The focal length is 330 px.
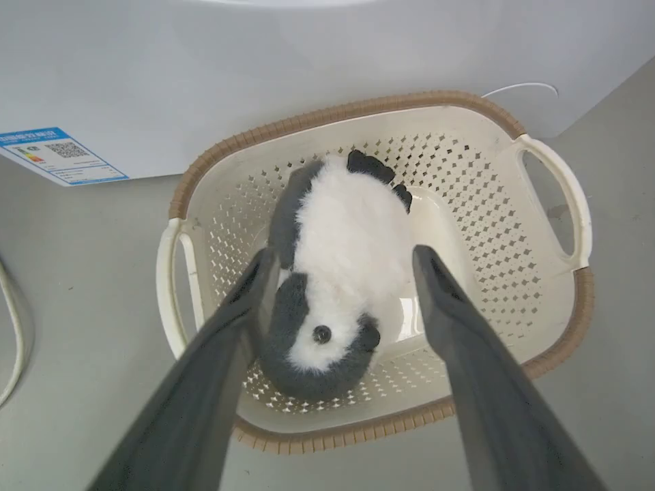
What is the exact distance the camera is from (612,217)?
1.376 ft

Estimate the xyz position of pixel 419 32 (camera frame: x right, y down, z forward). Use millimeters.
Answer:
(67, -157, 245)

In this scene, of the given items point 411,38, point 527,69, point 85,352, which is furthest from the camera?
point 85,352

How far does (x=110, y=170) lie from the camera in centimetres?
38.6

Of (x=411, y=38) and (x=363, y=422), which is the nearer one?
(x=363, y=422)

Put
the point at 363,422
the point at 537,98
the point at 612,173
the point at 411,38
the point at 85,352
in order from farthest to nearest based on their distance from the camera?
1. the point at 612,173
2. the point at 85,352
3. the point at 537,98
4. the point at 411,38
5. the point at 363,422

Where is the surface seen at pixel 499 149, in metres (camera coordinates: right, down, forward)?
(0.157, -0.089, 0.298)

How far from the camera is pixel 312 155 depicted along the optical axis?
311mm

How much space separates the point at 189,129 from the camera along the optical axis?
331 mm

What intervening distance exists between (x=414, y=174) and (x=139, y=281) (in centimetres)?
33.8

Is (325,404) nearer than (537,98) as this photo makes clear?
Yes

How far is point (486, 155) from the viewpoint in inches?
12.30

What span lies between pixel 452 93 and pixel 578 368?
1.129 ft

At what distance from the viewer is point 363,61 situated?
10.54 inches

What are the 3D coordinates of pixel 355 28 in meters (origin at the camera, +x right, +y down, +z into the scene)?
(0.020, -0.153, 0.240)

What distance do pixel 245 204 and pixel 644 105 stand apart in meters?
0.598

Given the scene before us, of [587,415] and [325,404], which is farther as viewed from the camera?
[587,415]

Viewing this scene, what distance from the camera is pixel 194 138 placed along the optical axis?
0.345 metres

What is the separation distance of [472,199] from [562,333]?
167 mm

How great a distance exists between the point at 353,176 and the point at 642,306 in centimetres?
41.0

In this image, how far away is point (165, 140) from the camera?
1.130ft

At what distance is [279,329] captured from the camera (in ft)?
0.843

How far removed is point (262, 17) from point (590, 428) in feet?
1.665
